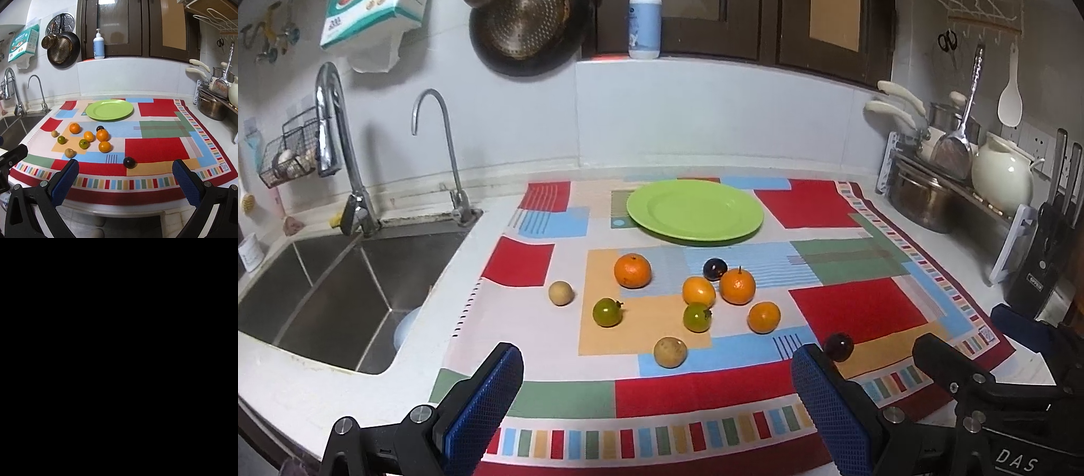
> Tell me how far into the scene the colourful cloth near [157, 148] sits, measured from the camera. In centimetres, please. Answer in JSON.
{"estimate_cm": 30.8}
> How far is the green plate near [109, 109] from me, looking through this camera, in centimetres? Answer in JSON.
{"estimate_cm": 54.2}
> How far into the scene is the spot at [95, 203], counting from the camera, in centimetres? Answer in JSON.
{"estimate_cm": 17.6}
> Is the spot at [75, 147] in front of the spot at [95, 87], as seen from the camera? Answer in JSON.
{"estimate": true}
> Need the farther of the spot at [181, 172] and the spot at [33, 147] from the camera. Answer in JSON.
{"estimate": "spot at [33, 147]"}
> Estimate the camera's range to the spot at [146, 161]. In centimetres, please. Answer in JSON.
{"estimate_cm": 26.8}
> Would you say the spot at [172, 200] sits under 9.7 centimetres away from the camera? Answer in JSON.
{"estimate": false}
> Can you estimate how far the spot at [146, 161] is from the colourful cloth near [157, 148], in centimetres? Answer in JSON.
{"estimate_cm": 6.2}
